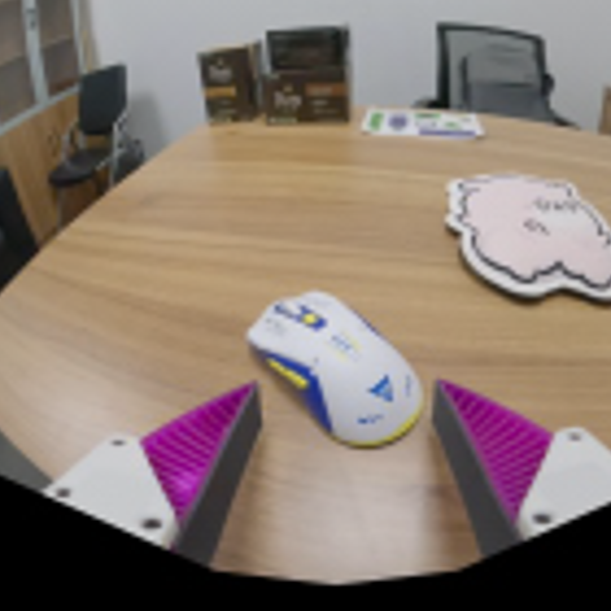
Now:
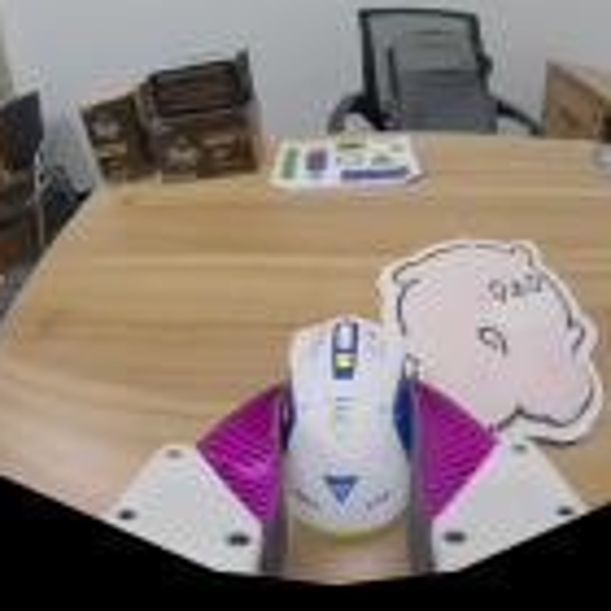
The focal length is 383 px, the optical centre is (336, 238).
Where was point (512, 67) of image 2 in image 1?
[574, 96]
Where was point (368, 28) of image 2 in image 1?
[445, 40]
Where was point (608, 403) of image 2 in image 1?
out of view
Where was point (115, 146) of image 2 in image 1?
[226, 88]
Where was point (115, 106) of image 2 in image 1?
[231, 55]
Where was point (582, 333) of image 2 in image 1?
[610, 239]
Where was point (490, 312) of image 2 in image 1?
[535, 215]
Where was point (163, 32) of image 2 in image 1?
[253, 26]
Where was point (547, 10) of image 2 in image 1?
[607, 42]
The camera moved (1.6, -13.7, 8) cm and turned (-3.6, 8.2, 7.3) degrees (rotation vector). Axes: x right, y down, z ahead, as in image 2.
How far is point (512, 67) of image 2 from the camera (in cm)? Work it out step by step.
Match in image 1: (574, 96)
Lens distortion: too large to triangulate
Depth ≈ 149.4 cm
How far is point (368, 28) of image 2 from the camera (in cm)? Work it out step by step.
Match in image 1: (445, 40)
Lens distortion: too large to triangulate
Depth ≈ 113.2 cm
